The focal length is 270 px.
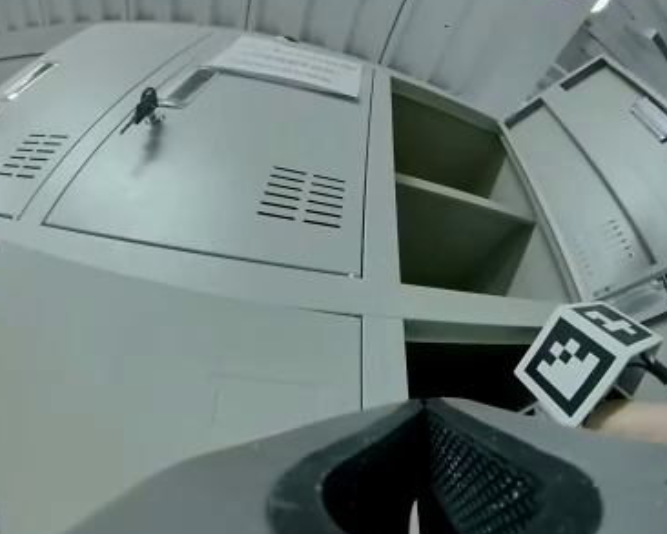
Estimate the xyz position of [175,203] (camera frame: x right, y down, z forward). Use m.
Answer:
(-0.125, -0.048, 0.214)

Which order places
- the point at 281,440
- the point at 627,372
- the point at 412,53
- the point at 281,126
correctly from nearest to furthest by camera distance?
the point at 281,440 → the point at 627,372 → the point at 281,126 → the point at 412,53

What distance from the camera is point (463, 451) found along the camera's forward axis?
0.230 feet

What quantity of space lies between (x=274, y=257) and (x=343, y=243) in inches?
2.13

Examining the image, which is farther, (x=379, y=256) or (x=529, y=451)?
(x=379, y=256)

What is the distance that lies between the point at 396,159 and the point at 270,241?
1.461 feet

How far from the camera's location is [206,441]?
13.4cm

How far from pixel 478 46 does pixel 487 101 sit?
1.083 ft

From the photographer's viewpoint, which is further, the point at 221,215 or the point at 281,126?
the point at 281,126

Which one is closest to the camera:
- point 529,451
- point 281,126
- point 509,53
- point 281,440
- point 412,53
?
point 529,451

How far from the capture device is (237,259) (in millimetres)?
197

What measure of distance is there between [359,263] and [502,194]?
0.445m

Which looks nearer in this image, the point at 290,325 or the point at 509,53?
the point at 290,325

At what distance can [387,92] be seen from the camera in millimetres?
389

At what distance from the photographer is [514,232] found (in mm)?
412

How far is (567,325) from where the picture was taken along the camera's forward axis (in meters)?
0.136

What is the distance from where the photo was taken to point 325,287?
0.646ft

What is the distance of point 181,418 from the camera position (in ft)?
0.453

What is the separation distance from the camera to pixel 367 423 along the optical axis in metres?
0.088

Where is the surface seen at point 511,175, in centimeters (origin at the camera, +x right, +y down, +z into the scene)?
(34.1, -18.6, 45.0)

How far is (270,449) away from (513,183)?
55.9 cm

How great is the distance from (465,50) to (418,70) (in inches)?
11.11

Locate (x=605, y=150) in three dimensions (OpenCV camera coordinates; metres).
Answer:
(0.389, -0.182, 0.258)
